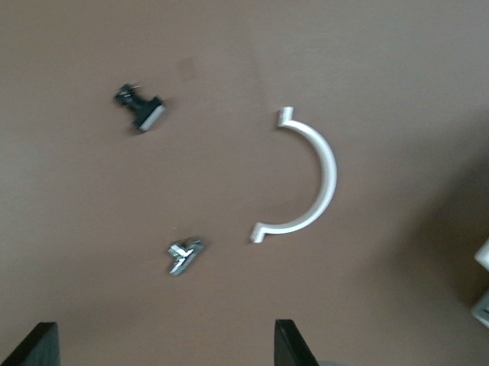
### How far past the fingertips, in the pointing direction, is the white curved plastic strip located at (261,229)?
35 cm

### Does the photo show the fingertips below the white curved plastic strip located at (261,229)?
yes

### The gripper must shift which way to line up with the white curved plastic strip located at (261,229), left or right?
right

